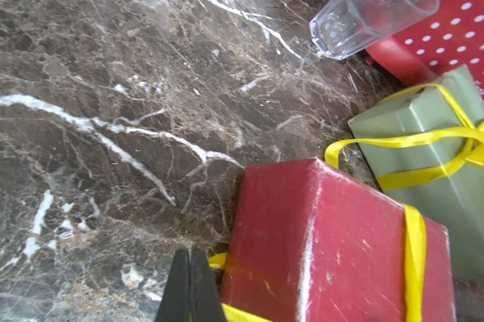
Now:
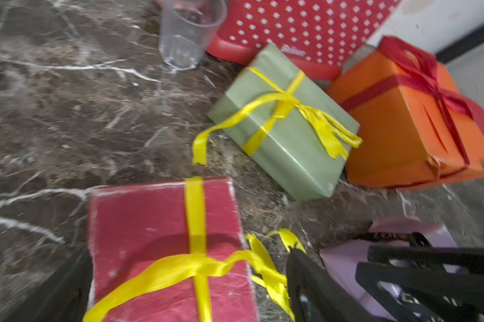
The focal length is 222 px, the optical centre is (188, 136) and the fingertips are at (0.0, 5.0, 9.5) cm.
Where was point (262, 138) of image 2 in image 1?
[433, 179]
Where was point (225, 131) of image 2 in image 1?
[363, 149]
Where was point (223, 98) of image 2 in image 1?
[399, 112]
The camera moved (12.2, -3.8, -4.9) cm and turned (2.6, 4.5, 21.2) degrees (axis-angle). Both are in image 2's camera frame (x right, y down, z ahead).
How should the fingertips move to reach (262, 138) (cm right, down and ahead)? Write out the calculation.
In image 1: (433, 179)
Lens distortion: small
Without the rotation = (433, 179) rotated by (-2.6, -4.5, -21.2) degrees = (398, 104)
Parallax in x = 398 - 262 = 136 px
Pixels from centre = 398 - 188 = 210 px
Depth = (focal length * move right - pixels from centre * move ahead) / parallax = (222 * 12.2 - 210 * (-4.9)) / 136 = (2708.4 - (-1029)) / 136 = 3737.4 / 136 = 27.5 cm
Right of the camera = (x - centre x) * depth / focal length = (262 - 188) * 27.5 / 222 = 9.2 cm
Down from the camera = (y - centre y) * depth / focal length = (138 - 136) * 27.5 / 222 = 0.2 cm
Offset = (right, down, depth) - fingertips = (9.2, 0.2, 27.5) - (0.0, 5.0, 9.5) = (9.2, -4.8, 18.0) cm
Is that point where the fingertips would close? no
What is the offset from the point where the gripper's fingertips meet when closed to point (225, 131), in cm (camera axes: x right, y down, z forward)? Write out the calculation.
In image 1: (363, 149)
Lens distortion: small
Without the rotation = (363, 149) rotated by (-2.6, -4.5, -21.2) degrees = (331, 100)
Parallax in x = 331 - 225 = 106 px
Pixels from centre = 331 - 188 = 143 px
Depth = (focal length * move right - pixels from centre * move ahead) / parallax = (222 * 12.2 - 143 * (-4.9)) / 106 = (2708.4 - (-700.7)) / 106 = 3409.1 / 106 = 32.2 cm
Right of the camera = (x - centre x) * depth / focal length = (225 - 188) * 32.2 / 222 = 5.4 cm
Down from the camera = (y - centre y) * depth / focal length = (131 - 136) * 32.2 / 222 = -0.7 cm
Offset = (right, down, depth) - fingertips = (5.4, -0.7, 32.2) - (0.0, 5.0, 9.5) = (5.4, -5.7, 22.7) cm
Is that point where the fingertips would close? no
